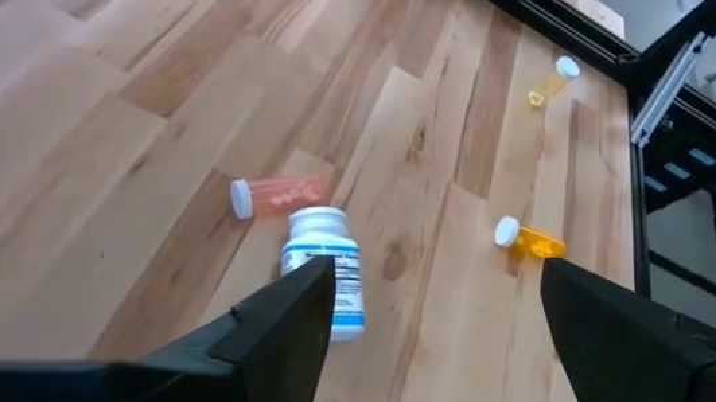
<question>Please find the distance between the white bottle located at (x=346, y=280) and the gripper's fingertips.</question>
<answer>I estimate 7.0 in.</answer>
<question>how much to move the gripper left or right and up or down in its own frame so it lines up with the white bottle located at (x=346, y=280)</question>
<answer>It's 2.0 in left and 3.4 in down in the gripper's frame.</answer>
